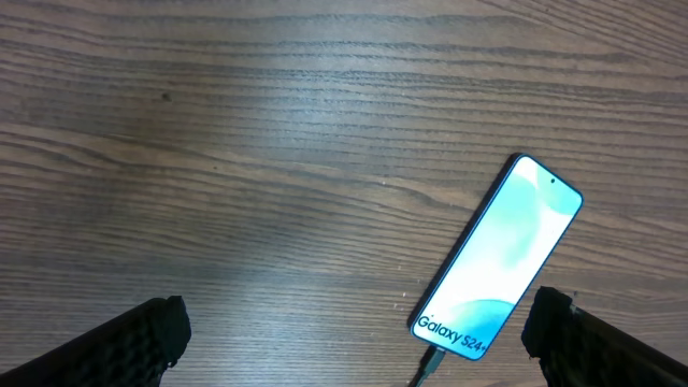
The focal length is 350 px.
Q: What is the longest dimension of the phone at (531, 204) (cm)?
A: I make the phone at (531, 204) about 16 cm.
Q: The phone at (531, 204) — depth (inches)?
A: Roughly 10 in from the viewpoint.
